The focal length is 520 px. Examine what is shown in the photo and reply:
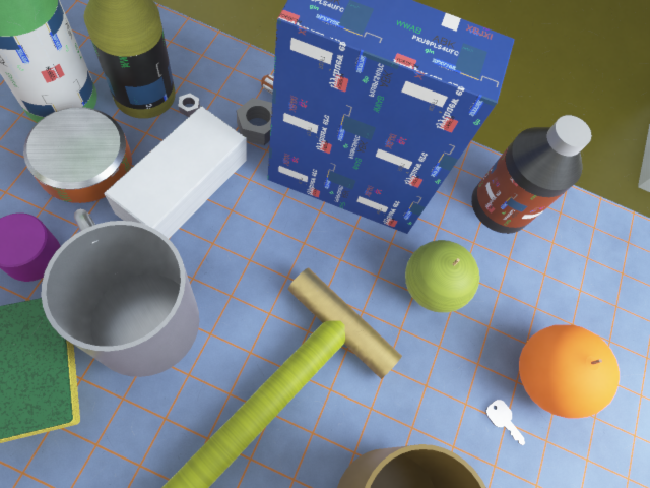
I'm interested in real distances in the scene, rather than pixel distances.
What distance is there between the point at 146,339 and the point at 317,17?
0.23 meters

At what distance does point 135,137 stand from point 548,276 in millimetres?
425

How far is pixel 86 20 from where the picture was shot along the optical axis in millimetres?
425

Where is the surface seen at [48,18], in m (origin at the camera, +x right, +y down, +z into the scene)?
(-0.215, -0.174, 0.404)

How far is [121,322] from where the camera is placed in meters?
0.43

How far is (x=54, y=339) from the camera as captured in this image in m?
0.40

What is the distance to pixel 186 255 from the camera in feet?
1.53

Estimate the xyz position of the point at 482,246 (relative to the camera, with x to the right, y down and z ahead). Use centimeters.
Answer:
(15.5, 0.2, 51.1)

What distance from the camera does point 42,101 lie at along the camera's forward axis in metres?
0.46

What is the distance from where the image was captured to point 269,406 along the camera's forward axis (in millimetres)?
404

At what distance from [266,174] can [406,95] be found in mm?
204

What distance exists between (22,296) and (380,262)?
12.23 inches

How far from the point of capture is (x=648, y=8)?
6.842 feet

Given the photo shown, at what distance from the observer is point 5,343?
39.6 centimetres

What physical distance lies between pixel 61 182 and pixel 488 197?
382 millimetres

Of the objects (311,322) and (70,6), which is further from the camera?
(70,6)

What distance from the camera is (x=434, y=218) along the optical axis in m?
0.52

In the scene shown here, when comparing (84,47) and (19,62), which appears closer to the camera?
(19,62)

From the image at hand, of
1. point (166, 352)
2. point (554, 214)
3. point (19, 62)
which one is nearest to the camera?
point (166, 352)

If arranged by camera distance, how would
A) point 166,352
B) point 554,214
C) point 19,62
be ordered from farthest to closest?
point 554,214
point 19,62
point 166,352

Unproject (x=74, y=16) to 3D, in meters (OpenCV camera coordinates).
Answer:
(-0.266, -0.241, 0.553)

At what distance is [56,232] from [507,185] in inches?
15.80

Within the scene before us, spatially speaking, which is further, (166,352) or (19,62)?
(19,62)
